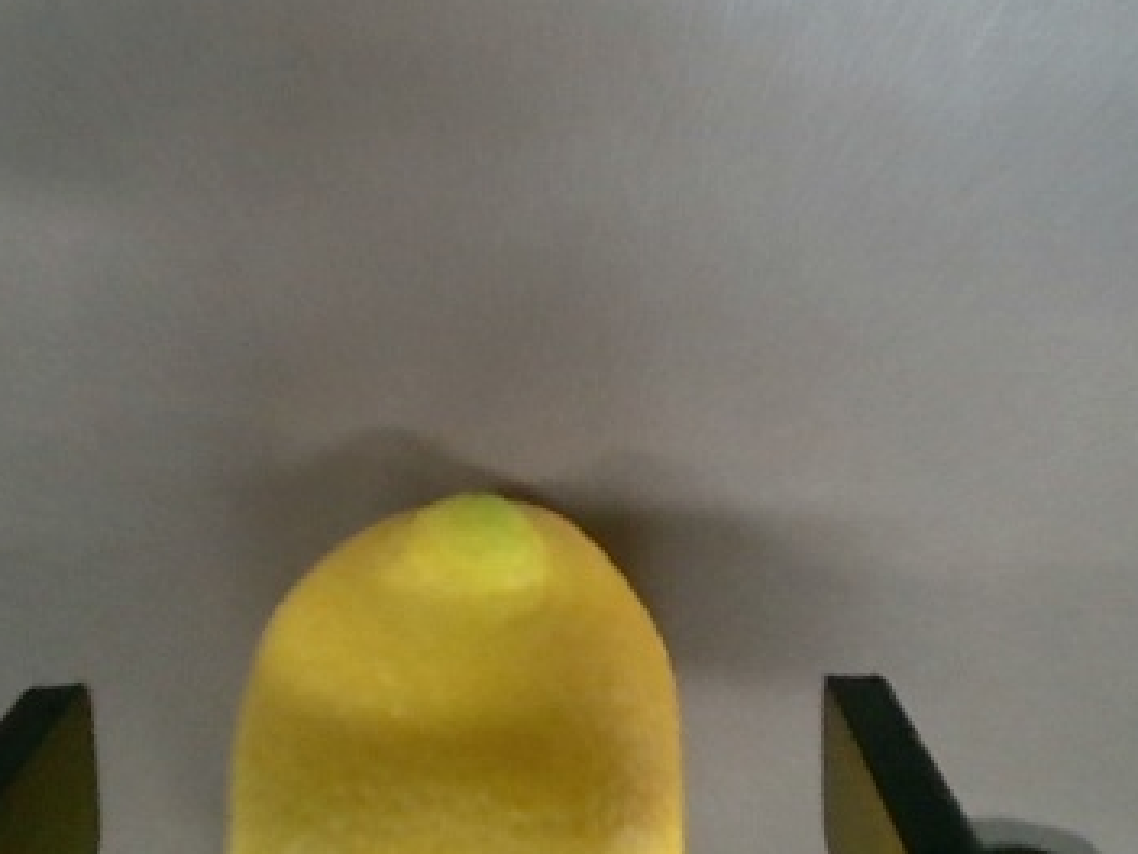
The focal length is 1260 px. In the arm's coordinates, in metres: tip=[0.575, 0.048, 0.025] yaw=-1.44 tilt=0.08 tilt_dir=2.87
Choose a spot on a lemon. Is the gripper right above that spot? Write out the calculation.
Lemon: at (457, 777)
Going straight down, the gripper lands at: (459, 703)
Gap right in the image ≈ 0.003 m
Gap up in the image ≈ 0.007 m, after correcting for the viewing angle (in raw pixels, the point is below the landing spot)
Image right, in the arm's axes = (cos(yaw), sin(yaw)) = (cos(-1.44), sin(-1.44)) = (0.130, -0.991)
Image up, in the arm's axes = (-sin(yaw), cos(yaw)) = (0.991, 0.130)
Move = gap right × image right + gap up × image up = 0.003 × (0.130, -0.991) + 0.007 × (0.991, 0.130) = (0.007, -0.002) m
Goal = tip + move = (0.575, 0.048) + (0.007, -0.002) = (0.582, 0.046) m
Distance to move = √(0.007² + (-0.002)²) = 0.007 m
Lined up (within 0.02 m)? 0.007 < 0.02, so yes
